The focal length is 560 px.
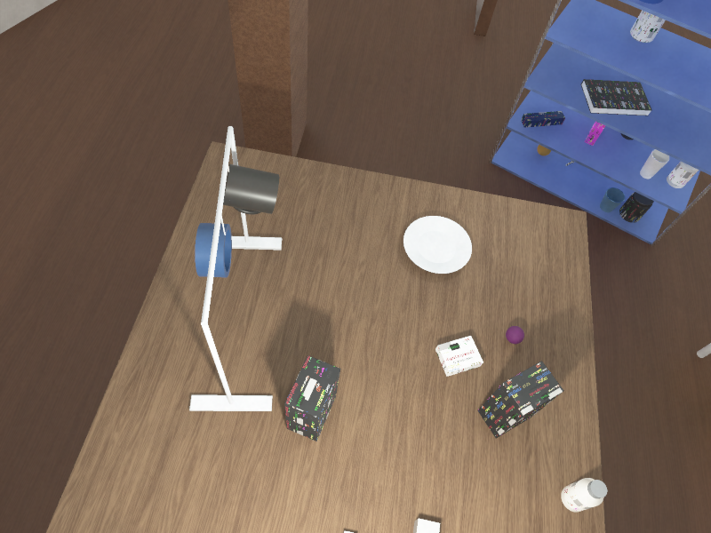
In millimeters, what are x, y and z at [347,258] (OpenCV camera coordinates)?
(-18, -18, 1319)

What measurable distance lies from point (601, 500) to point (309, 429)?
1.776 feet

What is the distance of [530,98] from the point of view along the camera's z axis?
2361 millimetres

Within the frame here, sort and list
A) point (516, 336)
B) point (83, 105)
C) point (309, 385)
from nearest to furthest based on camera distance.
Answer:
point (309, 385) < point (516, 336) < point (83, 105)

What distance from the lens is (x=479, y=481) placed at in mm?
1080

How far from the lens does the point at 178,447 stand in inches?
42.00

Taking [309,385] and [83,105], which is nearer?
[309,385]

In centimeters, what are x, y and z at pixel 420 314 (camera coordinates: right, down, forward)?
(14.8, 10.9, 125.8)

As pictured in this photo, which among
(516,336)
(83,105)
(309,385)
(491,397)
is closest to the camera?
(309,385)

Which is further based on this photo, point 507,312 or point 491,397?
point 507,312

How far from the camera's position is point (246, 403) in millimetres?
1109

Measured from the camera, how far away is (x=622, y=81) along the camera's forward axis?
210.0 centimetres

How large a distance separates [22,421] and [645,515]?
6.419 feet

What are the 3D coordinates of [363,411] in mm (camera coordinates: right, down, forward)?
(15, 296, 1133)

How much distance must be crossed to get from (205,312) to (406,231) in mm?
667

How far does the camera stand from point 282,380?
1152mm

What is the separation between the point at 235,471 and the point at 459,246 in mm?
715

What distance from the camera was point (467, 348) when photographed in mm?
1196

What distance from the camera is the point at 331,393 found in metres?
1.004

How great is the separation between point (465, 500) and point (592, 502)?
0.226 m

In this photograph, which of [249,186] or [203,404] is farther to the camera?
[203,404]

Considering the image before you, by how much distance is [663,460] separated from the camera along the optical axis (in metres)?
1.829

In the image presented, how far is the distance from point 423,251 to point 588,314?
1.343ft
